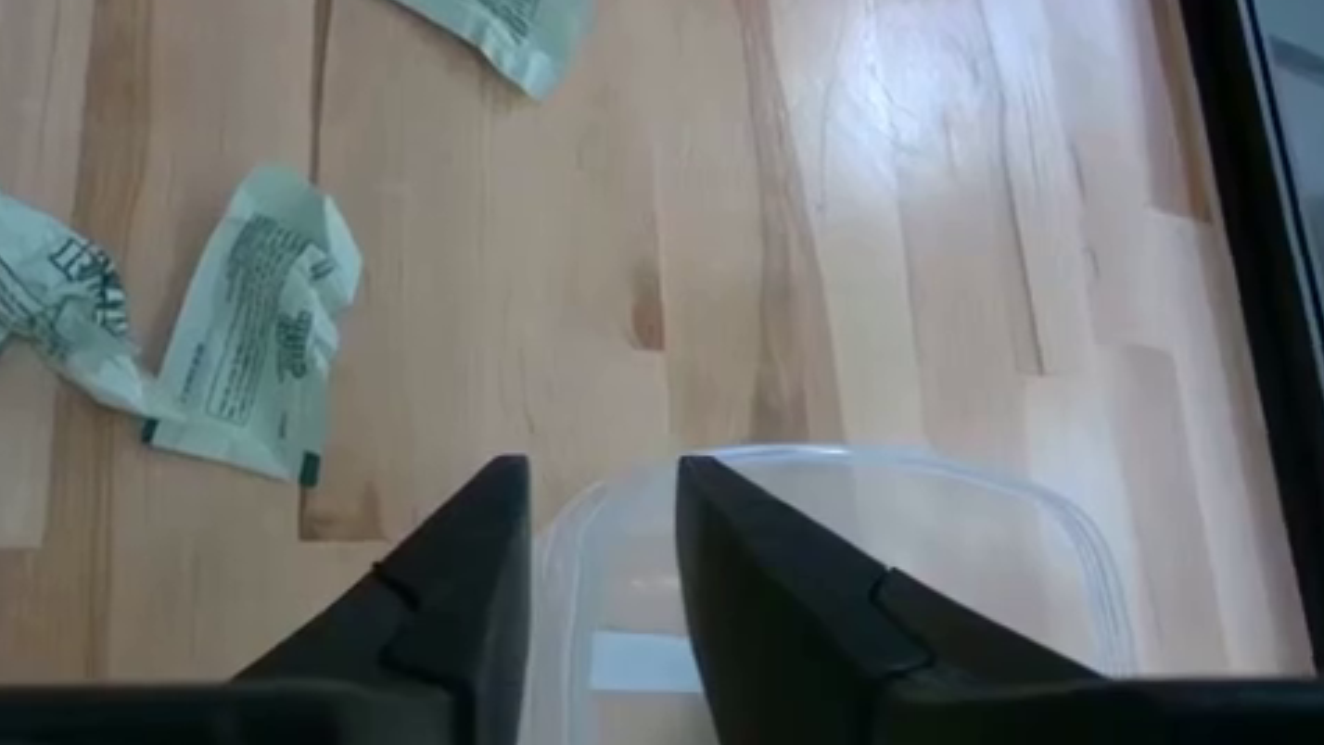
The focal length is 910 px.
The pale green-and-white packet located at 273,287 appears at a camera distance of 175 mm.
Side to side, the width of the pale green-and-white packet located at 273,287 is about 29 mm.
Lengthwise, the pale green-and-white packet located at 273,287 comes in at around 58 mm.
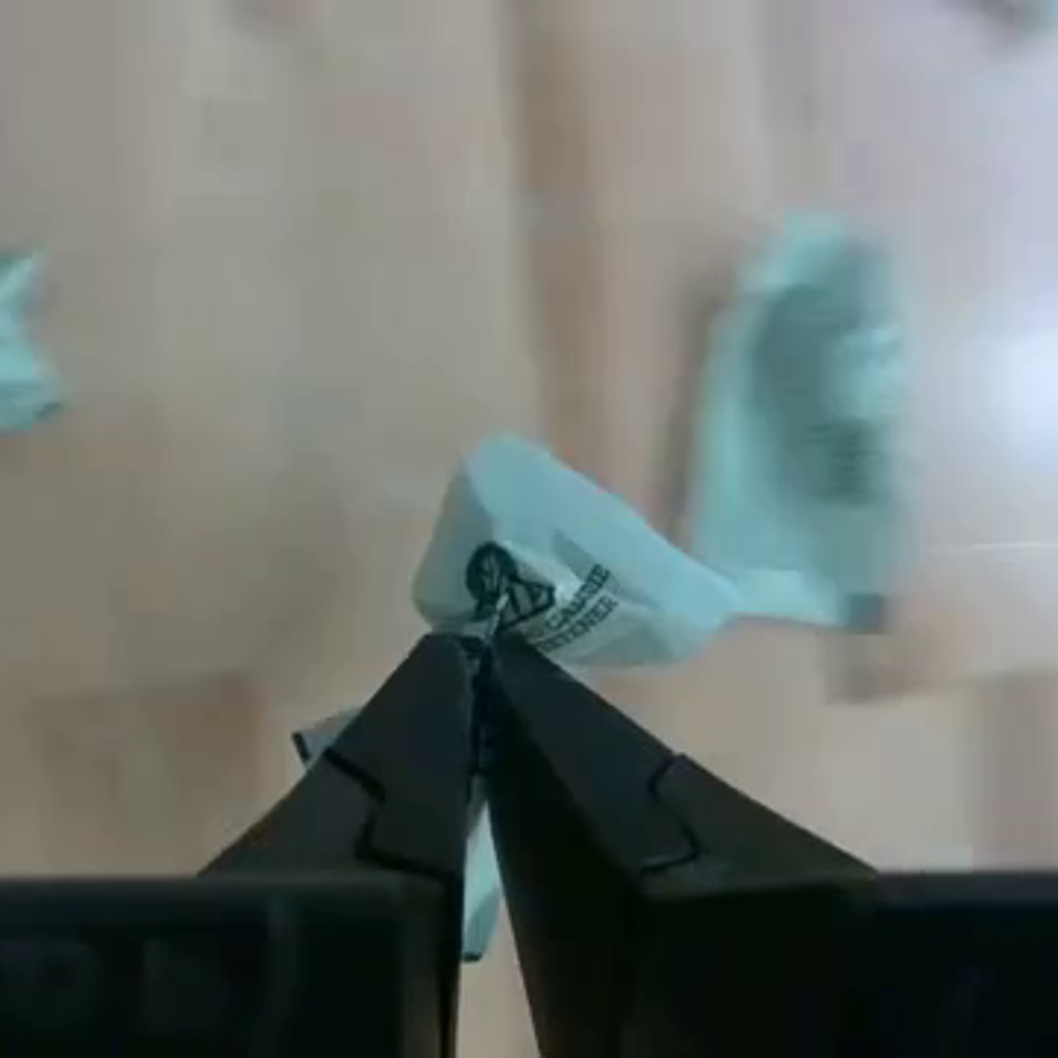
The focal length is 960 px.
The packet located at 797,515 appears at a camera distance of 138 mm.
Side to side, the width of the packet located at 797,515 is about 29 mm.
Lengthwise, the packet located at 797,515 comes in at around 60 mm.
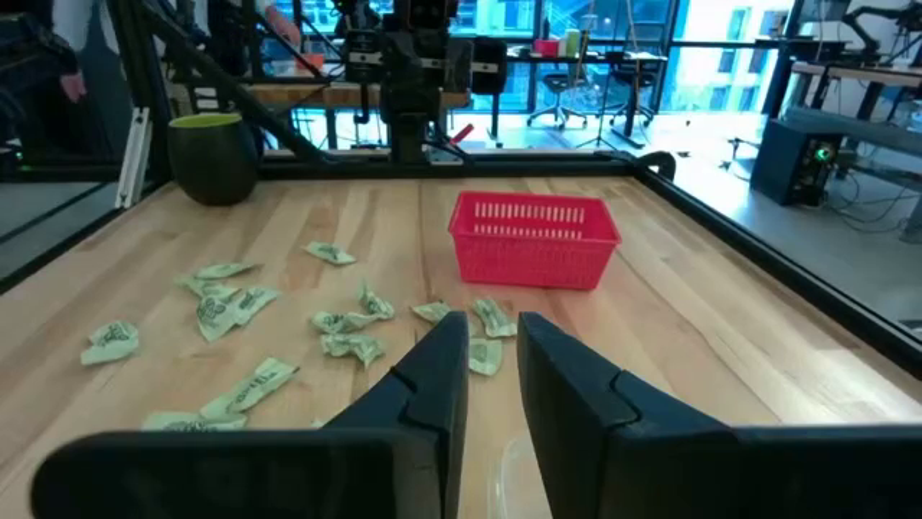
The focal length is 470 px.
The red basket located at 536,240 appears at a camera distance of 405 mm.
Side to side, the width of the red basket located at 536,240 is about 143 mm.
